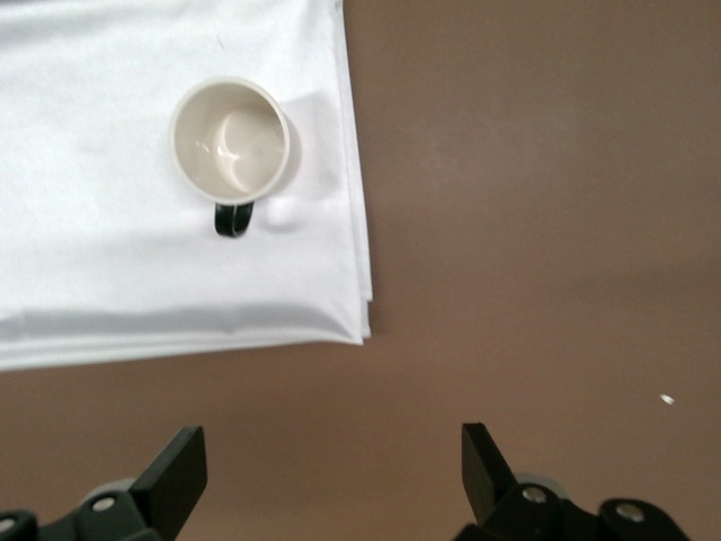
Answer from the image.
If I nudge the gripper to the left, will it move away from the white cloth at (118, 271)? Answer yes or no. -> No
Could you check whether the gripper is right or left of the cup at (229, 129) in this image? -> right
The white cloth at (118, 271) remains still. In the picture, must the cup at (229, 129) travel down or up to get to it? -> down
